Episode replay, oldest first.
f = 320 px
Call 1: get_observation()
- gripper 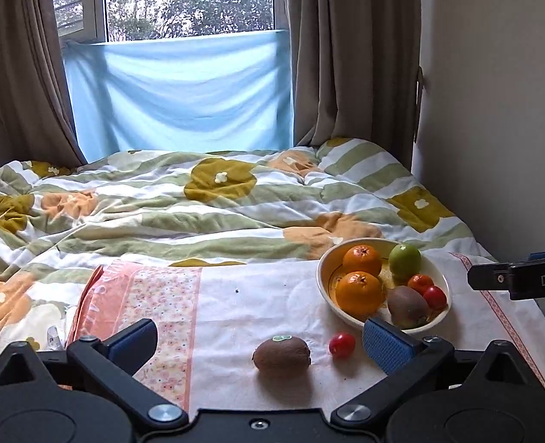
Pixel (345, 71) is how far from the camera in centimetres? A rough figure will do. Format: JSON {"result_cm": 123}
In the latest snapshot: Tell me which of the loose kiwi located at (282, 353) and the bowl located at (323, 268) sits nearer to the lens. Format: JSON {"result": "loose kiwi"}
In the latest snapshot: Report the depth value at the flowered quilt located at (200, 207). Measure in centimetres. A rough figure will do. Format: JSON {"result_cm": 100}
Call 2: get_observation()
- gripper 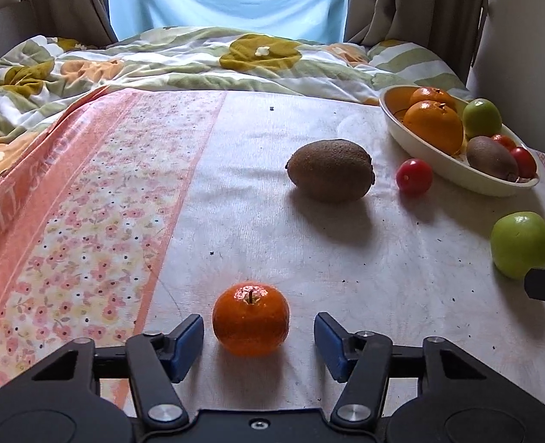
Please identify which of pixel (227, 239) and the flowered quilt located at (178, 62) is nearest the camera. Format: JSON {"result": "pixel (227, 239)"}
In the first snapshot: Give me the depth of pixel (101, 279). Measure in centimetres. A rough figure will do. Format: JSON {"result_cm": 46}
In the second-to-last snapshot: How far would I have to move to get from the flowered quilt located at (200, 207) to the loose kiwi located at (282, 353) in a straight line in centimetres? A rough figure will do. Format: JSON {"result_cm": 74}
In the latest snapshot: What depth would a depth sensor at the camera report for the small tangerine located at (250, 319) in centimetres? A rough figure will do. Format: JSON {"result_cm": 14}
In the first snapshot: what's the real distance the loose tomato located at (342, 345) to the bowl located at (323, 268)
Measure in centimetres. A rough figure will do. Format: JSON {"result_cm": 13}
